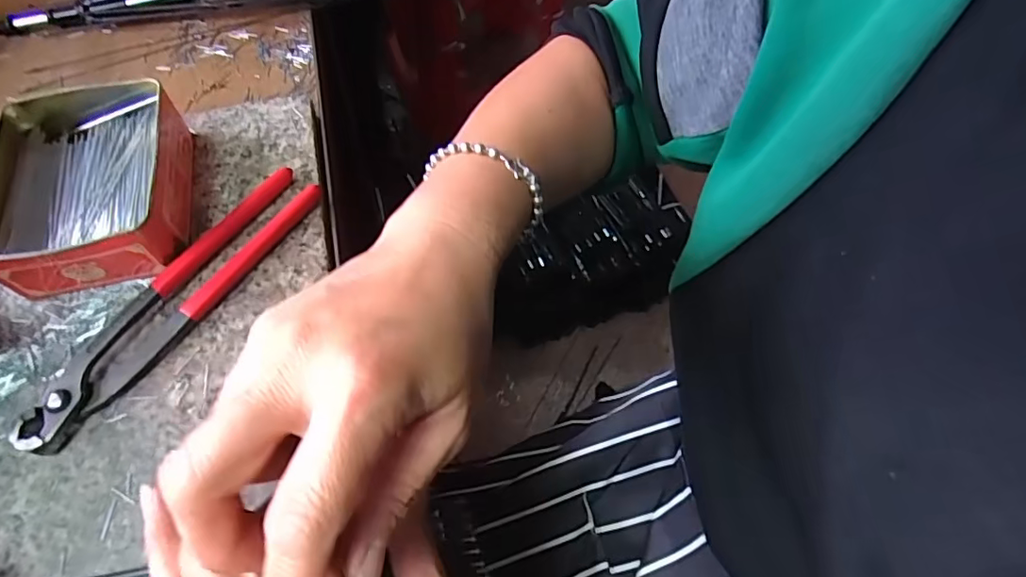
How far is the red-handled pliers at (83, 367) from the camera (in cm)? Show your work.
Opposite edges: (27, 454), (308, 185)
Physical size across the line of sight ≈ 22.1 cm
Size in the image = √((308 − 27)² + (454 − 185)²) = 389 px
Focal length ≈ 550 px
Distance from the camera = focal length × physical size / size in the image = 550 × 22.1 / 389 = 31.2 cm
